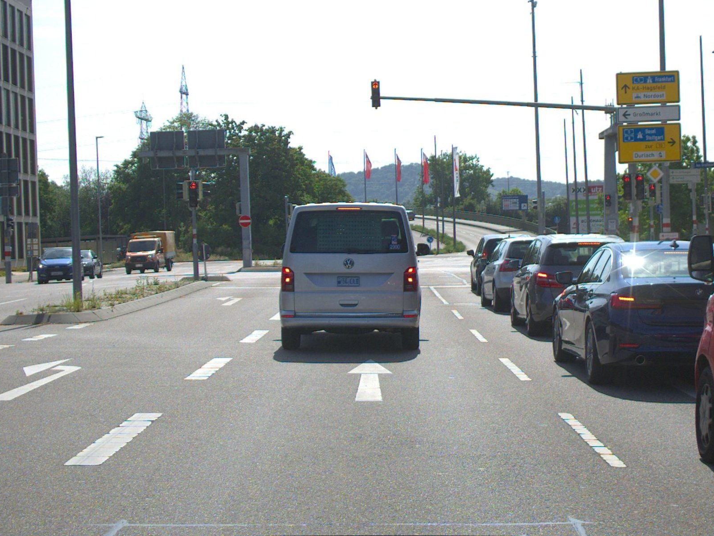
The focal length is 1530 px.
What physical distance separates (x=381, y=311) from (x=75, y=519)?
11516mm

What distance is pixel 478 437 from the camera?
453 inches

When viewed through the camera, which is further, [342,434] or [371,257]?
[371,257]

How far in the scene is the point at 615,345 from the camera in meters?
14.8

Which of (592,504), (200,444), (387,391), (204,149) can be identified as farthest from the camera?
(204,149)

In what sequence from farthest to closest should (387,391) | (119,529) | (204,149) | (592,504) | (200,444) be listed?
(204,149) → (387,391) → (200,444) → (592,504) → (119,529)

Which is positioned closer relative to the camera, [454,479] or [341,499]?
[341,499]

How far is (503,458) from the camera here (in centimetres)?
1051

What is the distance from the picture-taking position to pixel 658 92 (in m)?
47.8

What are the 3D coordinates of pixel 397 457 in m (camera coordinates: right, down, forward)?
(0.28, 1.29, 10.47)

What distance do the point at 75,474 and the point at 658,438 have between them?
4348 millimetres

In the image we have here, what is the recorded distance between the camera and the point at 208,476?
31.2 ft

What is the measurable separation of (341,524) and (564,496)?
1.54 m

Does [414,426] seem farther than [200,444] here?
Yes

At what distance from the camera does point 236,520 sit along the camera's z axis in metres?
8.20

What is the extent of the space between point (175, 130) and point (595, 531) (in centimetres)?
6813

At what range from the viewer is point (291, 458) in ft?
34.0

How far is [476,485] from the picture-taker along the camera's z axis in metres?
9.33

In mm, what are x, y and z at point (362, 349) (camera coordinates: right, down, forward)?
(67, 1091, 20521)

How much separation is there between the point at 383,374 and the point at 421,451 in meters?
6.04

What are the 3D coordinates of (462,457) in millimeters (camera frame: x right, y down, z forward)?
(725, 1295, 10518)

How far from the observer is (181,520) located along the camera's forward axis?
817cm

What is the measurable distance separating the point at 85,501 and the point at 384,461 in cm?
237
